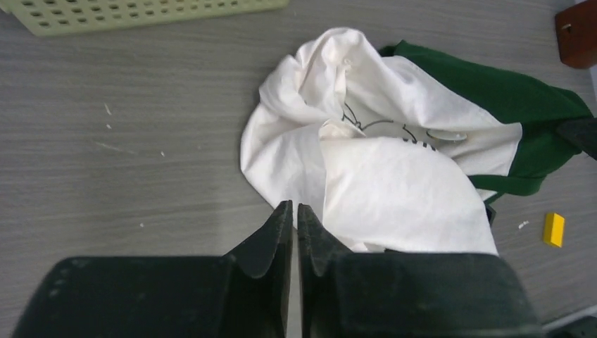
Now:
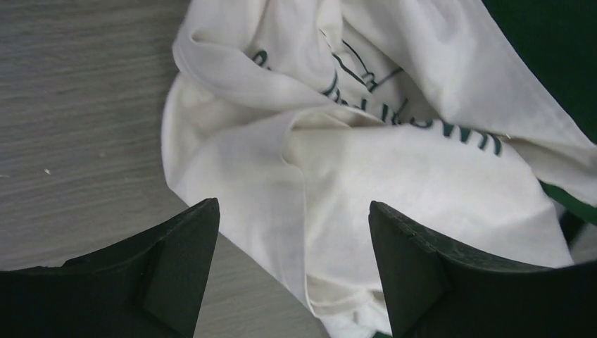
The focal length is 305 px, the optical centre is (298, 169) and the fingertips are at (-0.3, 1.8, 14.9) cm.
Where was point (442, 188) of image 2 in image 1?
[412, 181]
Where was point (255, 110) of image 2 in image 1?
[299, 124]
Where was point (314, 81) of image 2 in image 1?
[333, 115]
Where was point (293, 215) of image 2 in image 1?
[321, 190]
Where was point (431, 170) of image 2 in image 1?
[403, 166]
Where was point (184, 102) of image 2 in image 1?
[259, 121]
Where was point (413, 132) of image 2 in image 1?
[388, 139]
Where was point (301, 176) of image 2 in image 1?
[326, 166]
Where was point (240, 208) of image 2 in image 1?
[285, 188]
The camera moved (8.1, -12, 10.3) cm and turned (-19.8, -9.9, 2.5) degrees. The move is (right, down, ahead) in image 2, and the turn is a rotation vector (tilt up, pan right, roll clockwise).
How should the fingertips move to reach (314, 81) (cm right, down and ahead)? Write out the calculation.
Same point in image 1: (333, 115)
Lens distortion: small
Corrected for the turn = (333, 115) rotated by (19.8, 9.9, -2.5) degrees = (392, -14)
Disparity in y = -14 - 81 = -95 px
Pixels from centre = -14 - 169 = -183 px
Depth = (focal length × move down - pixels from centre × move ahead) / disparity = (305 × (-12) - (-183) × 10.3) / (-95) = (-3660 - (-1884.9)) / (-95) = -1775.1 / (-95) = 18.7 cm
Right of the camera = (x - centre x) × depth / focal length = (314 - 298) × 18.7 / 305 = 1.0 cm
Down from the camera = (y - centre y) × depth / focal length = (81 - 169) × 18.7 / 305 = -5.4 cm
Offset = (right, down, depth) - fingertips = (1.0, -5.4, 18.7) - (-0.3, 1.8, 14.9) = (1.3, -7.2, 3.8) cm
Between the fingers? no
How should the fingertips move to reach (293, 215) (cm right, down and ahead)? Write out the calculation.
Same point in image 1: (321, 190)
Lens distortion: small
Corrected for the turn = (321, 190) rotated by (19.8, 9.9, -2.5) degrees = (376, 79)
Disparity in y = 79 - 215 = -136 px
Pixels from centre = 79 - 169 = -90 px
Depth = (focal length × move down - pixels from centre × move ahead) / disparity = (305 × (-12) - (-90) × 10.3) / (-136) = (-3660 - (-927)) / (-136) = -2733 / (-136) = 20.1 cm
Right of the camera = (x - centre x) × depth / focal length = (293 - 298) × 20.1 / 305 = -0.3 cm
Down from the camera = (y - centre y) × depth / focal length = (215 - 169) × 20.1 / 305 = 3.0 cm
Offset = (right, down, depth) - fingertips = (-0.3, 3.0, 20.1) - (-0.3, 1.8, 14.9) = (0.0, 1.2, 5.2) cm
Between the fingers? no
